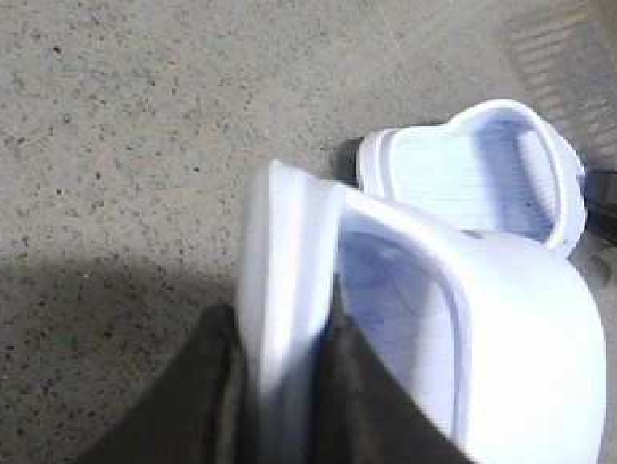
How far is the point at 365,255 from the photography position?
18.0 cm

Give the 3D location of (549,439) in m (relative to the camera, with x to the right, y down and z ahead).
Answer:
(0.050, 0.043, 0.169)

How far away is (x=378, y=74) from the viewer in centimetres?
47.2

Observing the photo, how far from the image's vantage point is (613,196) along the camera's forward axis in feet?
1.694

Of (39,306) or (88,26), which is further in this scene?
(88,26)

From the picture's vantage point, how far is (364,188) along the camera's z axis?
0.383 metres

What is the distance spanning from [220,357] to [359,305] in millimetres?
83

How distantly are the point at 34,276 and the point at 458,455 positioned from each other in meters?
0.199

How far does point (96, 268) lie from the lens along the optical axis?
10.66 inches

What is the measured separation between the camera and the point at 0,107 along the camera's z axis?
26.9 centimetres

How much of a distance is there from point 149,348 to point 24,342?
0.148 ft

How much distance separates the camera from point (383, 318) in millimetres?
183

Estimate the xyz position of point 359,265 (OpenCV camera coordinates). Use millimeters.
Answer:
(12, 8, 183)

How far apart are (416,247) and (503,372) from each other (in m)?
0.030

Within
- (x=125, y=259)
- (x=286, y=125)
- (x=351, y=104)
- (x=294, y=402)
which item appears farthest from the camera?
(x=351, y=104)

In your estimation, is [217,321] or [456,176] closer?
[217,321]

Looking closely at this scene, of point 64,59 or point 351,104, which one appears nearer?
point 64,59

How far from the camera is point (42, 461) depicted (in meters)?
0.232

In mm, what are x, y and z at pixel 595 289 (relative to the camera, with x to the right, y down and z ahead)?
(202, 40, 565)

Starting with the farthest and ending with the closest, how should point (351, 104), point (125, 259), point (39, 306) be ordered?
point (351, 104) > point (125, 259) > point (39, 306)

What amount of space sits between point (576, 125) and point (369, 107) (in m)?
0.310

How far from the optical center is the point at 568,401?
0.174m
